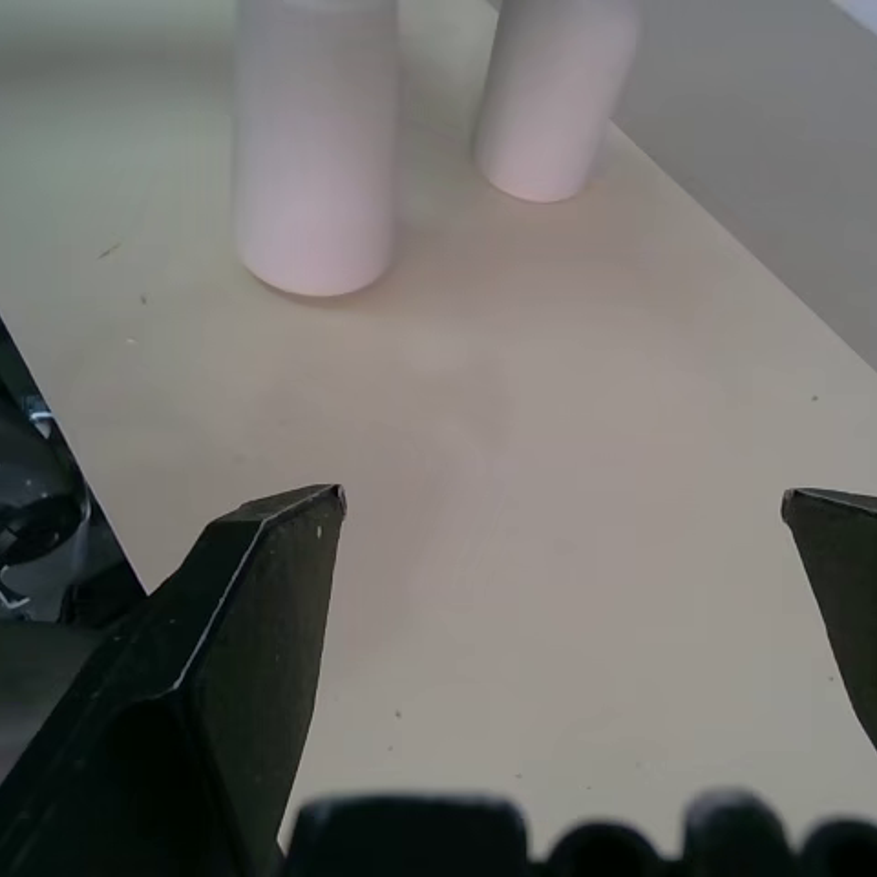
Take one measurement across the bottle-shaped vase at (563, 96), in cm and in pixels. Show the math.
Physical size ~ 7.7 cm
Endpoints: (486, 80), (615, 108)
Size in pixels = sqrt((615 - 486)**2 + (108 - 80)**2) = 132 px
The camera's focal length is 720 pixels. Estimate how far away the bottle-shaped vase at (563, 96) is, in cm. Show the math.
Distance from the camera = focal length * physical size / size in pixels = 720 * 7.7 / 132 = 42.0 cm
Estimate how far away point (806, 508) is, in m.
0.10
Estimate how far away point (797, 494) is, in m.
0.10
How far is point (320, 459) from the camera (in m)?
0.32
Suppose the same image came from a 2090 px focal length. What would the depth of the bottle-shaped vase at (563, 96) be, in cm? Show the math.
Distance from the camera = focal length * physical size / size in pixels = 2090 * 7.7 / 132 = 121.9 cm
